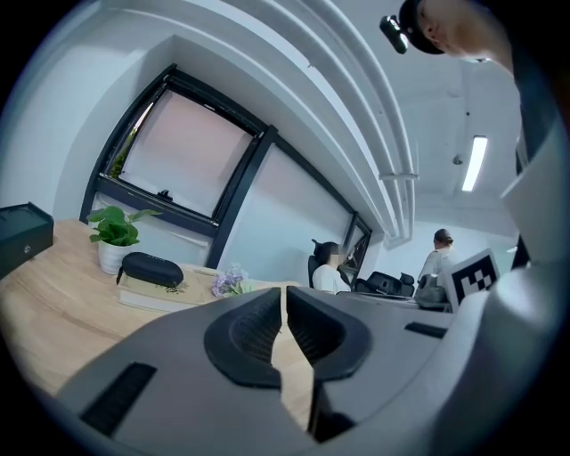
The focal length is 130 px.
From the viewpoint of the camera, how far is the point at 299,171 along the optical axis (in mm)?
1243

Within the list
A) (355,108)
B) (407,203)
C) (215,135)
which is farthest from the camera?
(407,203)

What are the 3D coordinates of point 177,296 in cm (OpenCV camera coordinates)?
(-26.4, 17.7, 25.9)

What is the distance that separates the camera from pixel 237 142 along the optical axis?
907 millimetres

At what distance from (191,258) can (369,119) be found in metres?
1.583

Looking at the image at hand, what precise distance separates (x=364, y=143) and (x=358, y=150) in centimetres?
9.1

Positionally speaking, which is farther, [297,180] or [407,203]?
[407,203]

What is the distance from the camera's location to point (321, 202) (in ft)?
4.928

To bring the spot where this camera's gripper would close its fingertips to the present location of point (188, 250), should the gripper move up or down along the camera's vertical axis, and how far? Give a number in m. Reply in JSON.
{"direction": "down", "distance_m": 0.120}

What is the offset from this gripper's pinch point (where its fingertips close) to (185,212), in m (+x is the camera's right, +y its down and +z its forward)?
(-0.627, -0.133, 0.627)

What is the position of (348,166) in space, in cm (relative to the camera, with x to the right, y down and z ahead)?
(63.0, -56.6, 117.9)

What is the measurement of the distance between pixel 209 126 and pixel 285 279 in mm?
1524

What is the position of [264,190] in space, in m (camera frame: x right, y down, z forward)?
(-0.155, -0.285, 1.072)

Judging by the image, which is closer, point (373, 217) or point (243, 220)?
point (243, 220)

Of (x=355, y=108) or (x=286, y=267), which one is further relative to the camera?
(x=286, y=267)

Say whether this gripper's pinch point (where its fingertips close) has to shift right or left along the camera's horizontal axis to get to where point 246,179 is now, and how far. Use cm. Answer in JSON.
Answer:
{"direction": "left", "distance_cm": 26.1}

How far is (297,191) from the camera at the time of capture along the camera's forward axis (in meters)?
1.270

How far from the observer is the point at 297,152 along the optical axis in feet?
3.714

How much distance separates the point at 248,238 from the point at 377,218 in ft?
6.420

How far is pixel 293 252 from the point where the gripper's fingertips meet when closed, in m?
1.279

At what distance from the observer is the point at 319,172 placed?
133.4cm

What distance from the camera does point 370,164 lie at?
3.844ft

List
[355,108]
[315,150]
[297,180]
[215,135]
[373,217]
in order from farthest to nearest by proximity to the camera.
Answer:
[373,217] > [297,180] > [315,150] > [215,135] > [355,108]

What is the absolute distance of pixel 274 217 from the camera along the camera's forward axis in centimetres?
116.8

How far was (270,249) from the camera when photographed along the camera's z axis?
1.195 metres

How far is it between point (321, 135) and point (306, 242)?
1041 mm

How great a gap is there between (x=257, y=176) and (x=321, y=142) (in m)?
0.556
